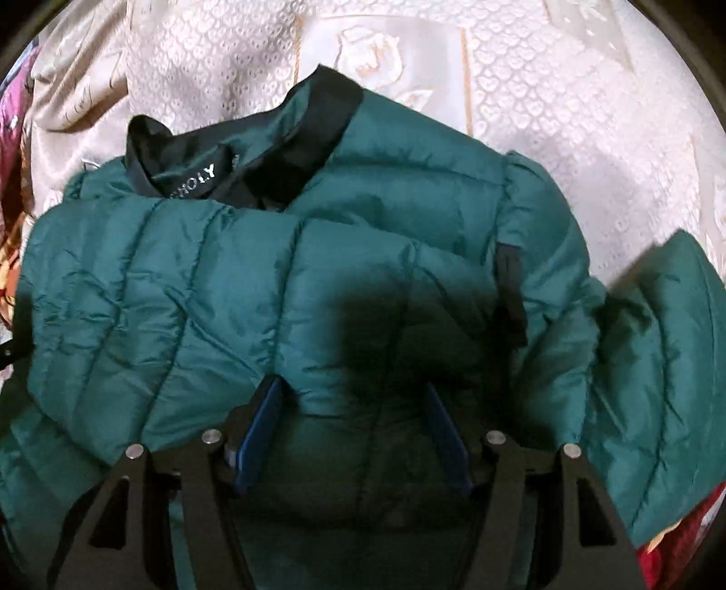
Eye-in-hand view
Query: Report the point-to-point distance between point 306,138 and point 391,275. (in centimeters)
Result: Approximately 8.8 centimeters
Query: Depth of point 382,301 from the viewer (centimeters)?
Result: Approximately 10.8 centimeters
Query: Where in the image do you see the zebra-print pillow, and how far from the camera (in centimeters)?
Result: There isn't a zebra-print pillow in this view.
